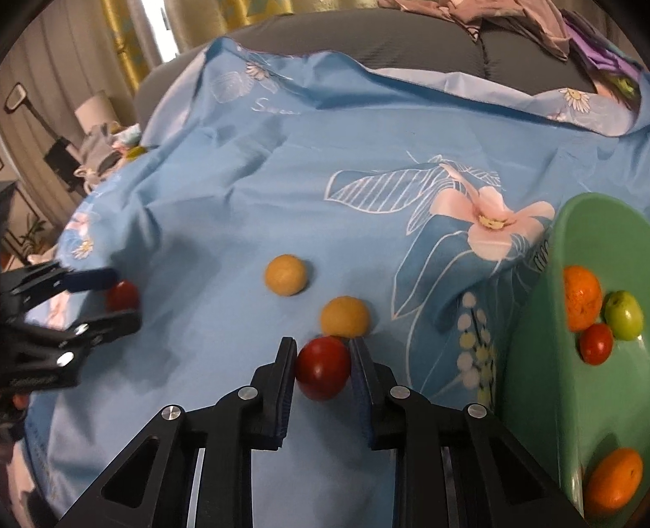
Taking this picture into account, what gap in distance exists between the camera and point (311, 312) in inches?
6.12

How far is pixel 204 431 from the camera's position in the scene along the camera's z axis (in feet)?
0.195

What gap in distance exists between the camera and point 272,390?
7.7 centimetres

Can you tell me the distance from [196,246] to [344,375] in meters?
0.173

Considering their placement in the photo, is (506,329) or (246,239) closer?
(506,329)

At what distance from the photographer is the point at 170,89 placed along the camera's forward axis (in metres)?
0.368

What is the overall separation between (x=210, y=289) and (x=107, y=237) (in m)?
0.169

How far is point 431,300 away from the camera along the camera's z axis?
0.135 m

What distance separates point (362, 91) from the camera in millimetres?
349

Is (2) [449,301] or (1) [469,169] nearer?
(2) [449,301]

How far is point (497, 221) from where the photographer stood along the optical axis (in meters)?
0.153

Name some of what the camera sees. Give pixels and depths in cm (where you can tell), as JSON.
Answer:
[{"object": "green bowl", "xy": [533, 367]}, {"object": "green fruit", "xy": [624, 315]}, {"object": "lamp", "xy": [93, 112]}, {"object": "red tomato", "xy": [323, 368], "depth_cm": 10.3}]

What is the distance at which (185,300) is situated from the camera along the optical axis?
17.7 cm

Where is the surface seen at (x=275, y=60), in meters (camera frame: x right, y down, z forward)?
(-0.075, -0.320, 0.305)

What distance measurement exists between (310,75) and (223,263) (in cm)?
32.9

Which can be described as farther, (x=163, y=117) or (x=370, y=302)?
(x=163, y=117)

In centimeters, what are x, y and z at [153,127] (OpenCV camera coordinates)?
(-37.9, -31.1, 42.2)

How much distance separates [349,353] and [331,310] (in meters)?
0.027
